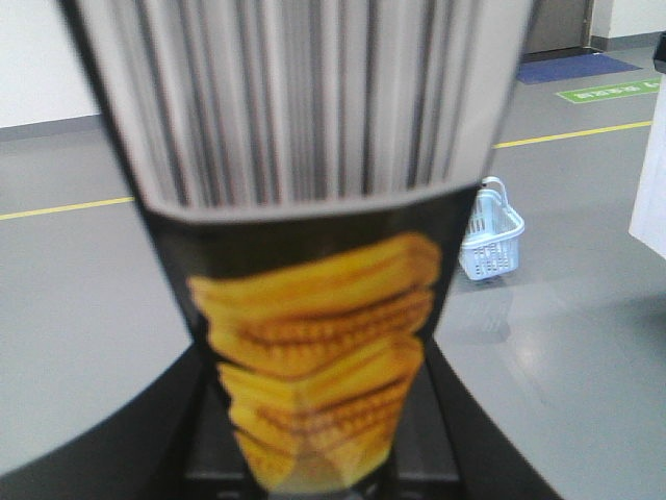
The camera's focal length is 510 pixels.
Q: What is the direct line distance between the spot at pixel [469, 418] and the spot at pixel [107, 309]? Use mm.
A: Around 1907 mm.
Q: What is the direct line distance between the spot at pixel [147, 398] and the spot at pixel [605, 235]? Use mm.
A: Around 2120 mm.
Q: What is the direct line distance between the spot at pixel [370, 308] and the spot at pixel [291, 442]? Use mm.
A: Around 27 mm.
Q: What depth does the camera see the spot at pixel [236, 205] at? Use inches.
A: Around 2.4 in.
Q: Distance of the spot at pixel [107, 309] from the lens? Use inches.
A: Around 71.4 in.
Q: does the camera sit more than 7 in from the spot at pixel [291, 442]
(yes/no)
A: No.
